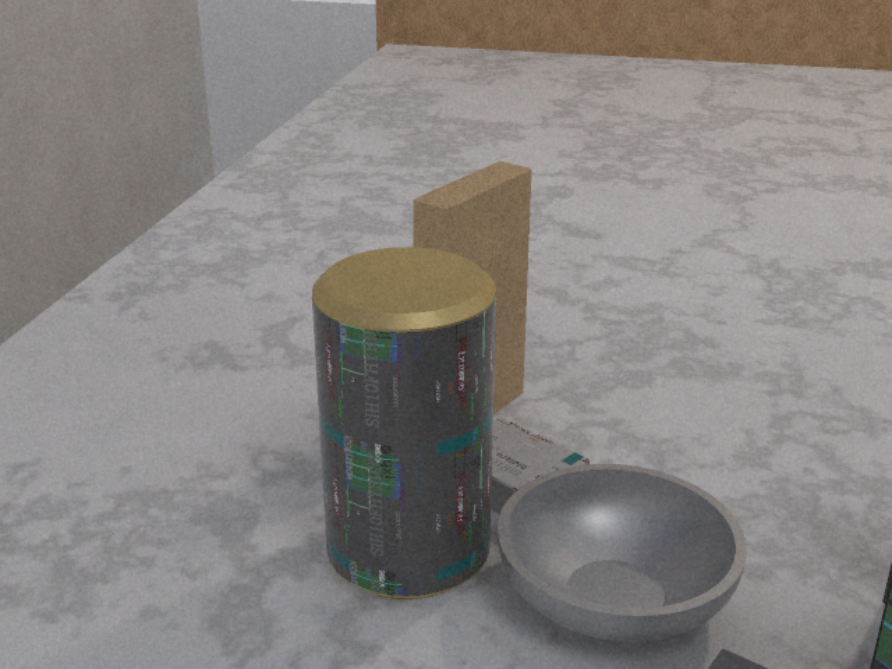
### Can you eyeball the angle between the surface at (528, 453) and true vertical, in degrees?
About 90 deg

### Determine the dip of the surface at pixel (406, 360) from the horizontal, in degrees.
About 90 deg

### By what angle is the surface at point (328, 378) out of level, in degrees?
About 90 deg

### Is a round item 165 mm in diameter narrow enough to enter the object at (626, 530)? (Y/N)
N

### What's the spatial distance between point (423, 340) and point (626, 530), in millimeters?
About 137 mm

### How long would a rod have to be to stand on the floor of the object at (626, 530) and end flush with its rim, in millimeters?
About 28 mm

